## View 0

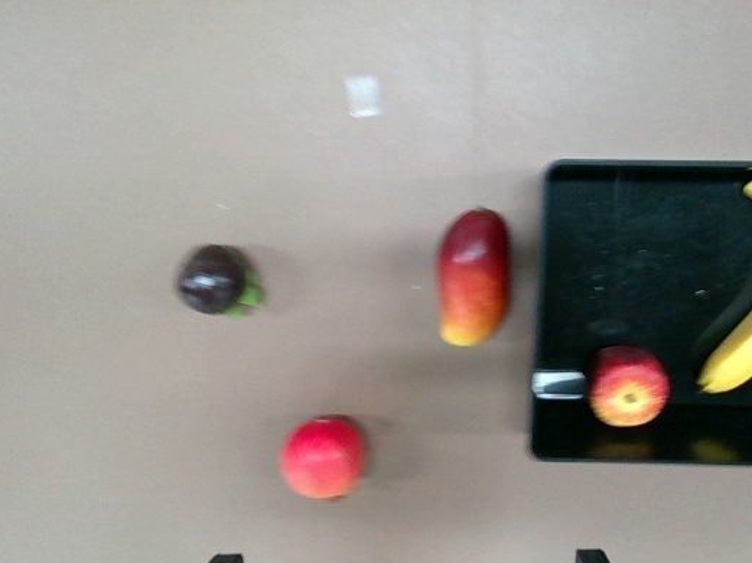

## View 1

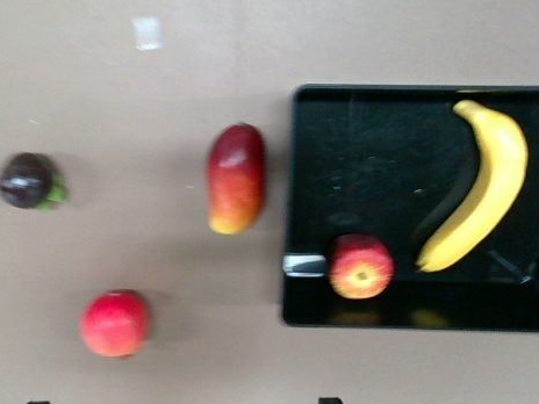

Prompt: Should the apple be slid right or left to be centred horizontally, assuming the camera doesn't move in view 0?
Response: left

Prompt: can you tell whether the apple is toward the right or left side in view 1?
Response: right

